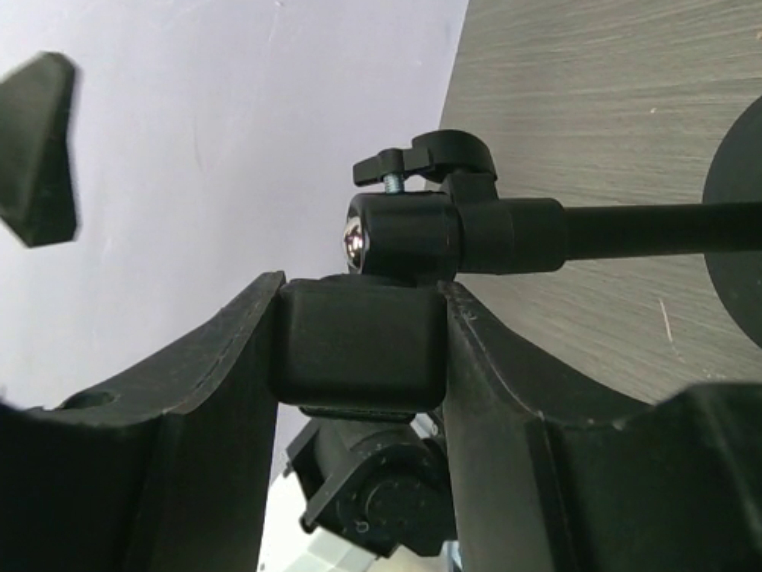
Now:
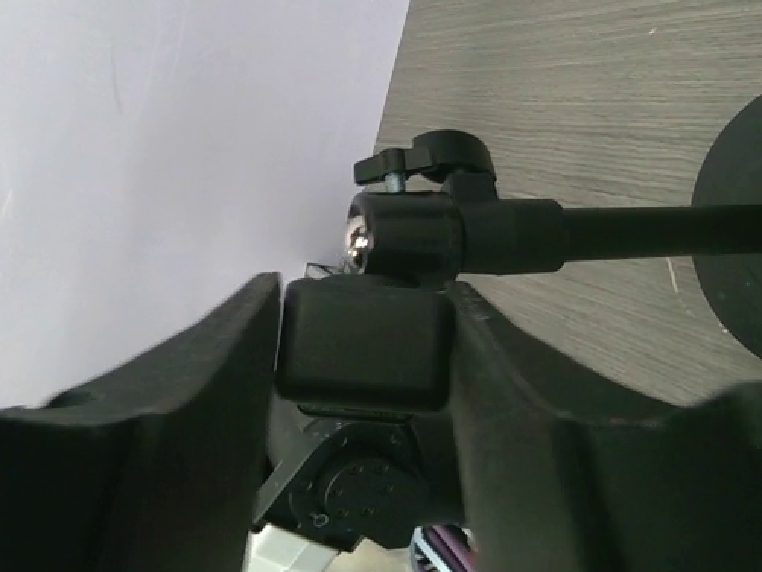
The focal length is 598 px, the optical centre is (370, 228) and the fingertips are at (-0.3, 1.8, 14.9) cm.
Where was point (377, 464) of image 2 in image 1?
[410, 482]
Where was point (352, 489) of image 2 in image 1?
[388, 501]
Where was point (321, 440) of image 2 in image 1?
[364, 458]
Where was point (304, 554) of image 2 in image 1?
[348, 555]
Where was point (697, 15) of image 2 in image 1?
[688, 100]
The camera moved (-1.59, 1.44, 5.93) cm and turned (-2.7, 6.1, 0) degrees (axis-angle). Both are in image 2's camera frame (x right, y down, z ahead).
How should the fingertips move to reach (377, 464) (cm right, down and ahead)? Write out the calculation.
In image 1: (410, 482)
Lens distortion: small
Corrected for the turn = (410, 482) rotated by (2.7, -6.1, 0) degrees = (346, 449)
Shift in x = 346 - 377 = -31 px
Pixels from centre = 346 - 370 = -24 px
Depth = (focal length * move right - pixels from centre * move ahead) / shift = (598 * (-1.59) - (-24) * 5.93) / (-31) = (-950.82 - (-142.32)) / (-31) = -808.5 / (-31) = 26.1 cm
Right of the camera = (x - centre x) * depth / focal length = (377 - 370) * 26.1 / 598 = 0.3 cm
Down from the camera = (y - centre y) * depth / focal length = (464 - 228) * 26.1 / 598 = 10.3 cm
From the fingertips = (right, down, depth) - fingertips = (0.3, 10.3, 26.1) - (-0.3, 1.8, 14.9) = (0.6, 8.5, 11.2) cm
Would the fingertips close on that exact spot? no
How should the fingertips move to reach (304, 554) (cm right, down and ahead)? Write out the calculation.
In image 1: (348, 555)
Lens distortion: small
Corrected for the turn = (348, 555) rotated by (2.7, -6.1, 0) degrees = (285, 522)
Shift in y = 522 - 554 = -32 px
Pixels from centre = 522 - 228 = 294 px
Depth = (focal length * move down - pixels from centre * move ahead) / shift = (598 * 1.44 - 294 * 5.93) / (-32) = (861.12 - 1743.42) / (-32) = -882.3 / (-32) = 27.6 cm
Right of the camera = (x - centre x) * depth / focal length = (304 - 370) * 27.6 / 598 = -3.0 cm
Down from the camera = (y - centre y) * depth / focal length = (554 - 228) * 27.6 / 598 = 15.0 cm
From the fingertips = (right, down, depth) - fingertips = (-3.0, 15.0, 27.6) - (-0.3, 1.8, 14.9) = (-2.7, 13.2, 12.7) cm
Would the fingertips close on that exact spot? no
